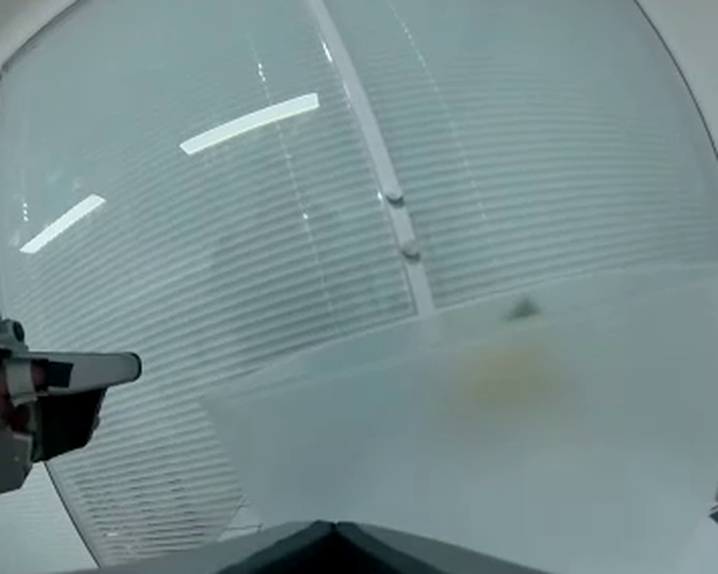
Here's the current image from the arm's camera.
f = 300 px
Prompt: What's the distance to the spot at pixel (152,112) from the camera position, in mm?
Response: About 636 mm from the camera.

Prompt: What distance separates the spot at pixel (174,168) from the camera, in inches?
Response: About 24.4 in.

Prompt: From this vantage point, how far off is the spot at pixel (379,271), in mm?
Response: It's roughly 604 mm from the lens.

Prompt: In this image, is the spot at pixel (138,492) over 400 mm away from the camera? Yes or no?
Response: yes

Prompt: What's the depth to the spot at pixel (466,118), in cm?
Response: 63.3 cm.

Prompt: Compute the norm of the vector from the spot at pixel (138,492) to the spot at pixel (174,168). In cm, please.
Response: ~79.0 cm

